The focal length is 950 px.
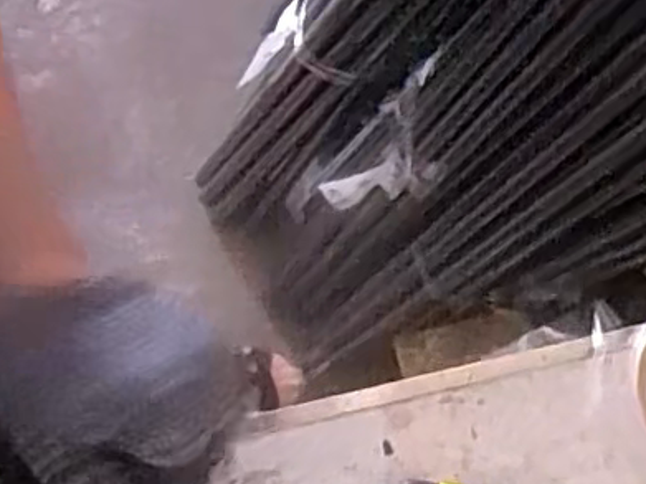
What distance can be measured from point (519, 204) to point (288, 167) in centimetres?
37.1

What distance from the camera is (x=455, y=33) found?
0.939 meters

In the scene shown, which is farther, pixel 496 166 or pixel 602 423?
pixel 496 166

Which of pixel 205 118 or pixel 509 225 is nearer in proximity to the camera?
pixel 509 225

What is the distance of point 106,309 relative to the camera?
351 mm

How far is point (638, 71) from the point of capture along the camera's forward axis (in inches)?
30.59

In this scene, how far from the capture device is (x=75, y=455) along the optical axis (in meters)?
0.330

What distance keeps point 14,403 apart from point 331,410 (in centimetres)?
20.2

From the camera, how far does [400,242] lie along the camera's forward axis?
3.585ft

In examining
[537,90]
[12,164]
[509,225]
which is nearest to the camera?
[12,164]

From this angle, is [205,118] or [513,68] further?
[205,118]

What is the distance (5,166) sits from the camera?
1.212 feet

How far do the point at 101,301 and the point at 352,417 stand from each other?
185 mm

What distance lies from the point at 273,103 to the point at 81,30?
0.467m

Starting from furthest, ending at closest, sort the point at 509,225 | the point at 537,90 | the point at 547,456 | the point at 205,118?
the point at 205,118 → the point at 509,225 → the point at 537,90 → the point at 547,456

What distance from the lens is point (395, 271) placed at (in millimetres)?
1101

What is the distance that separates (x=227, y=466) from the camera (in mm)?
492

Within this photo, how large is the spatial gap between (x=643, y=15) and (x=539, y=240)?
0.860ft

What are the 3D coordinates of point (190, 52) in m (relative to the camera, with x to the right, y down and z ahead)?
(-0.192, -0.277, 1.421)

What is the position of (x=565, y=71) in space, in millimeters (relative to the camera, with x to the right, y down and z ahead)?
(212, -148, 829)

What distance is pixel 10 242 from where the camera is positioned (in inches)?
14.45

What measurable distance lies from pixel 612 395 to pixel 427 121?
52.4cm

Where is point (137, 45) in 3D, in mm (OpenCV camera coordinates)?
(-270, -287, 1430)
